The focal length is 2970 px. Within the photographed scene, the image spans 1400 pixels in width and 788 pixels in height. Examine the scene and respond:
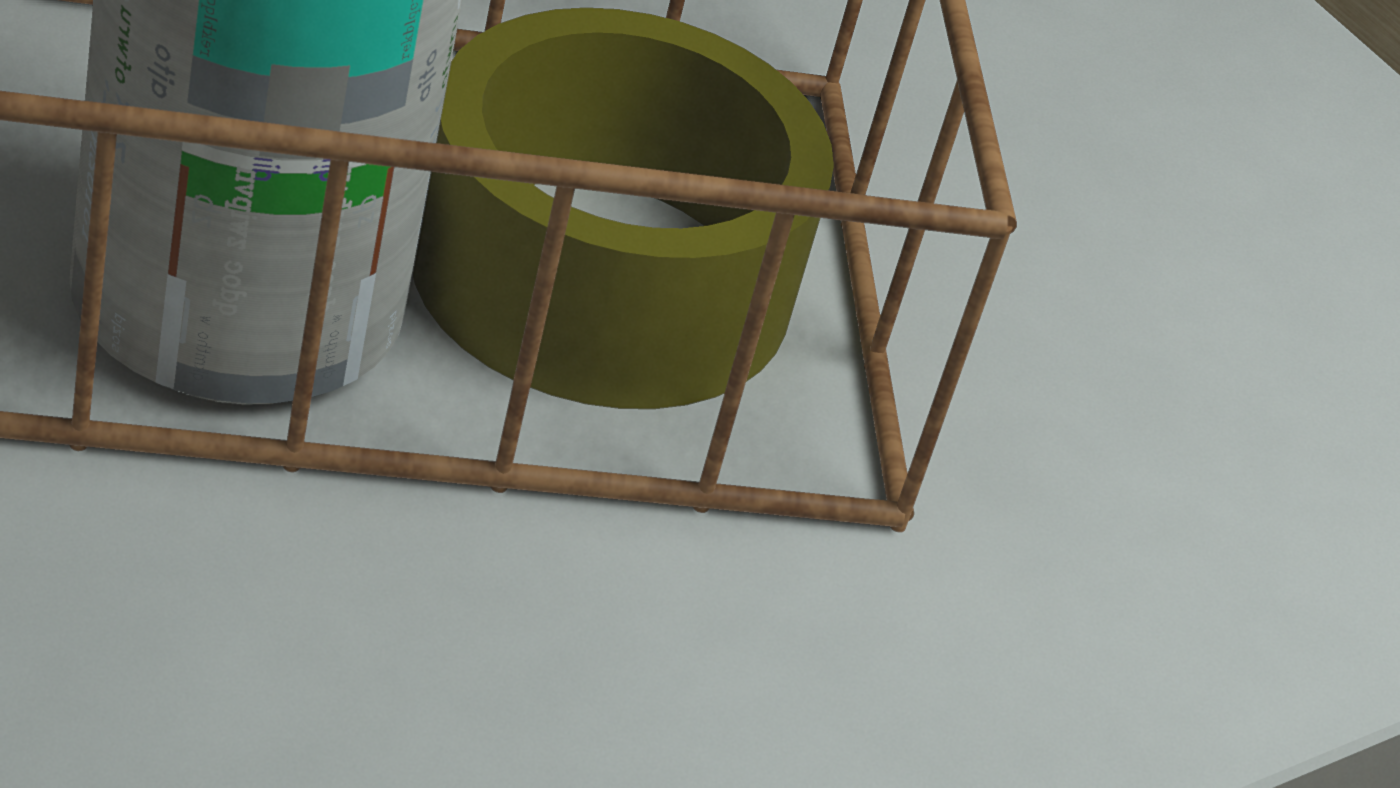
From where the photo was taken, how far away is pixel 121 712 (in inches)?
24.10

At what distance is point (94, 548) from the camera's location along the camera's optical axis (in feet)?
2.11

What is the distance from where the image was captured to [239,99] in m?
0.62

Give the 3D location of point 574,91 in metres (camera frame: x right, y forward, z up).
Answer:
(-0.032, 0.753, 0.077)

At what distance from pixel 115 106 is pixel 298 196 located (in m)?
0.05

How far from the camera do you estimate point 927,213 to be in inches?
25.01

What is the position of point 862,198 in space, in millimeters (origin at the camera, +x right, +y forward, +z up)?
(35, 633, 42)

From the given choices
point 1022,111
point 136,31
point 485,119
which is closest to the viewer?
point 136,31

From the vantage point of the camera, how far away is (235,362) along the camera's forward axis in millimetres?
670

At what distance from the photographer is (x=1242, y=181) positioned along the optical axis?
837mm

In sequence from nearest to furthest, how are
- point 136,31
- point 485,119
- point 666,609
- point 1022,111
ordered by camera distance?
1. point 136,31
2. point 666,609
3. point 485,119
4. point 1022,111

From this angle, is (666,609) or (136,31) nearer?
(136,31)

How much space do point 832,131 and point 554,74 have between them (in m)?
0.09

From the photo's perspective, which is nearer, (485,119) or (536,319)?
(536,319)

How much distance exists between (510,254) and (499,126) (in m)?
0.06

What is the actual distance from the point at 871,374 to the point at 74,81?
21.9cm

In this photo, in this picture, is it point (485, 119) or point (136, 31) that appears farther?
point (485, 119)

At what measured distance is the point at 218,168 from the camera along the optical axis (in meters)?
0.63

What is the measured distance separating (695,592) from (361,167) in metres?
0.12

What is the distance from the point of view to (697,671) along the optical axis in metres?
0.65

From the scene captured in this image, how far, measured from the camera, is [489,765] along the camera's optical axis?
62.2 centimetres

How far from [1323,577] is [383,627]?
0.763 ft

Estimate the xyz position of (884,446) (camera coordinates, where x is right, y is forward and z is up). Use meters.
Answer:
(0.044, 0.713, -0.013)
